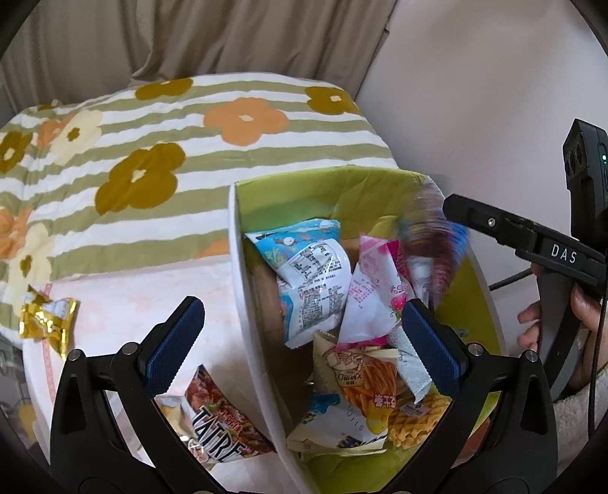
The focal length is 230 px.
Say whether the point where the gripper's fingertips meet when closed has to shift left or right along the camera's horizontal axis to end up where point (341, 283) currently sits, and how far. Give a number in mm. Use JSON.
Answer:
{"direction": "right", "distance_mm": 32}

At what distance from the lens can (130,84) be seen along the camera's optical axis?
0.732 metres

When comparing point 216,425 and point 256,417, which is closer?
point 216,425

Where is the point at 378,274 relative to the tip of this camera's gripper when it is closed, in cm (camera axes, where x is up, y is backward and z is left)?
(0.2, -4.8, -5.9)

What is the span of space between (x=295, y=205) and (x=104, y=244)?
18.75 inches

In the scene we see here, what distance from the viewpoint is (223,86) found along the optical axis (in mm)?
773

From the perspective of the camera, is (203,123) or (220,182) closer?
(220,182)

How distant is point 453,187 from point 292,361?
80.8 cm

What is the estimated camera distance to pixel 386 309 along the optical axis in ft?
0.553

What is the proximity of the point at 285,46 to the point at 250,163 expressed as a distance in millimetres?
800

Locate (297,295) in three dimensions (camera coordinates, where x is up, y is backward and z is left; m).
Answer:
(-0.055, -0.201, 0.006)

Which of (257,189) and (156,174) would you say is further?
(156,174)

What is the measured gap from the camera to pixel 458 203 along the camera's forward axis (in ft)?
0.402

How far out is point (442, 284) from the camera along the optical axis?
6.73 inches

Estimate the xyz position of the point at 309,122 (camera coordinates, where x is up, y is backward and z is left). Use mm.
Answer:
(398, -779, -19)

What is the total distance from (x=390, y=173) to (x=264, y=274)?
0.193m

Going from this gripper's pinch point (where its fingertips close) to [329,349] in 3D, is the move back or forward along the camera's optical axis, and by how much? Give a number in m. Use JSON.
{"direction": "forward", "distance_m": 0.041}

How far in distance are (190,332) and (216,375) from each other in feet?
0.595

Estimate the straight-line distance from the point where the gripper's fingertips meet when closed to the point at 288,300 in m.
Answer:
0.081

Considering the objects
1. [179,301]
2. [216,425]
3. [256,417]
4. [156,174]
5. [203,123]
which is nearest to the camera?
[216,425]

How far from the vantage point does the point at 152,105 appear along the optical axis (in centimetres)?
66.4

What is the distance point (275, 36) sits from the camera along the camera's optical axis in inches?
32.74

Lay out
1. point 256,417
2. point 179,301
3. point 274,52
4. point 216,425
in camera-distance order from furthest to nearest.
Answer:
point 274,52 > point 179,301 > point 256,417 > point 216,425

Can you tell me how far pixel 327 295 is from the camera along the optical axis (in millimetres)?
194

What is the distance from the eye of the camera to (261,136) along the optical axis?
0.690 m

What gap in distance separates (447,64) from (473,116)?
24.0 centimetres

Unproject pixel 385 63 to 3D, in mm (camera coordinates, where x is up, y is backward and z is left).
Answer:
(843, -894, -403)
